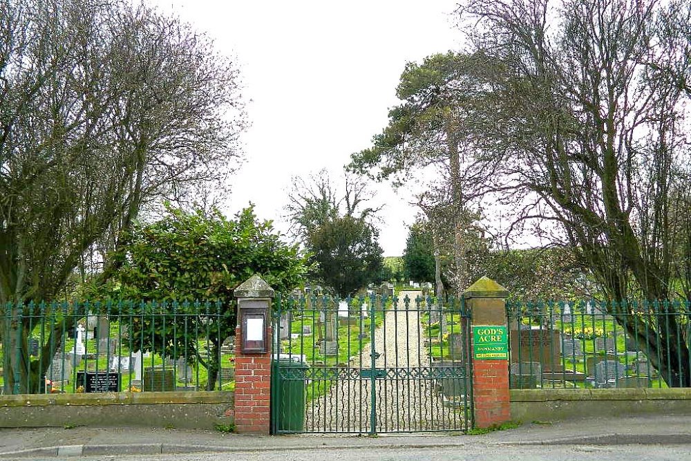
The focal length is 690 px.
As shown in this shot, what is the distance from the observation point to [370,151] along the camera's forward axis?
103 feet

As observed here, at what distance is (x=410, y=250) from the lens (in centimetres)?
5384

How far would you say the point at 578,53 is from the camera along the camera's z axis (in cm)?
1141

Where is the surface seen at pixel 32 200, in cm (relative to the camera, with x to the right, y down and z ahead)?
(-503, -49, 1108)

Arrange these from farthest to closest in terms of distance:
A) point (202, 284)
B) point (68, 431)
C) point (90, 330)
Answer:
point (90, 330) → point (202, 284) → point (68, 431)

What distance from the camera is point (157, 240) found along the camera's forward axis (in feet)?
36.0

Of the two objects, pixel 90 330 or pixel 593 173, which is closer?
pixel 593 173

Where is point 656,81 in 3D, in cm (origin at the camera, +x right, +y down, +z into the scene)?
(505, -242, 1120)

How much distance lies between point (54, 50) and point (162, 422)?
6231mm

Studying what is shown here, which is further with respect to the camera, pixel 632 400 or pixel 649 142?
pixel 649 142

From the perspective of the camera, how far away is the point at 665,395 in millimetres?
9328

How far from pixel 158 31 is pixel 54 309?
6028 millimetres

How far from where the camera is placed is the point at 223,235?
433 inches

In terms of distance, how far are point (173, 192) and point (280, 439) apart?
6.47 m

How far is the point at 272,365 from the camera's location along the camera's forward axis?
9352mm

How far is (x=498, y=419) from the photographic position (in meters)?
9.13

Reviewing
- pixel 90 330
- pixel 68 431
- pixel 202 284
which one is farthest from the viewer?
pixel 90 330

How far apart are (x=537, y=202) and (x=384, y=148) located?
17.2m

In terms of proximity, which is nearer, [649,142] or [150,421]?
[150,421]

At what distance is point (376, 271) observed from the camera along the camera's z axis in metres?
45.0

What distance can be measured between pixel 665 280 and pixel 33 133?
10431mm

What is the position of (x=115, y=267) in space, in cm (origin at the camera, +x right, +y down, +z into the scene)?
(-407, 66, 1220)

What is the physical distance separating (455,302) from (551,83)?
167 inches
